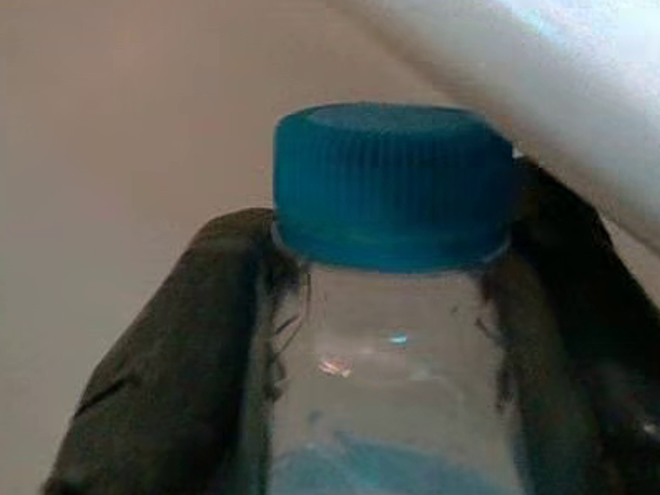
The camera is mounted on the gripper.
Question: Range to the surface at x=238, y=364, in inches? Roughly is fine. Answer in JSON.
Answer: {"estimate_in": 3}

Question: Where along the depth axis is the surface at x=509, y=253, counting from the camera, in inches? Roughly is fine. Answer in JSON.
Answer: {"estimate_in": 3}

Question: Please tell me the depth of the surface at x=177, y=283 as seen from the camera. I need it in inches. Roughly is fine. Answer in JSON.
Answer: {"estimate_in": 3}

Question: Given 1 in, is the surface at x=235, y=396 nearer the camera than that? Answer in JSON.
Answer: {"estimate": false}

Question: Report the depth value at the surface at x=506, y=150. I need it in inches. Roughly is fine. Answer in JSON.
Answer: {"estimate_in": 3}

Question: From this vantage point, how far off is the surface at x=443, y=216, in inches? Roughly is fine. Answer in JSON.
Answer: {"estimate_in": 3}

